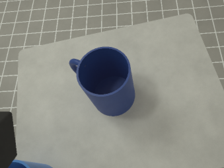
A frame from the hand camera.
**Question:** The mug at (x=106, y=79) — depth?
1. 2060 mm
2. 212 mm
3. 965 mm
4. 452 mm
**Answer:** 4

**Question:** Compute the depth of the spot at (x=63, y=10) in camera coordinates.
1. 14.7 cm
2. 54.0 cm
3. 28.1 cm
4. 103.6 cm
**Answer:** 2

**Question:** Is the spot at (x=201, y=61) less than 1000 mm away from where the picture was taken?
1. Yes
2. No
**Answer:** 1

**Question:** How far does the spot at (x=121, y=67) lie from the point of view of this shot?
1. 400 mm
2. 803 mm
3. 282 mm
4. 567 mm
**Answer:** 1

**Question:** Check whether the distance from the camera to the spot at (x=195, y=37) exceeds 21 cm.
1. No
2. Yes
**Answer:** 2

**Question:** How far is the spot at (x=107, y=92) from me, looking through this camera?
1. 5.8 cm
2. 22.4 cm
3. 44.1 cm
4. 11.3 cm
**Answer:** 3

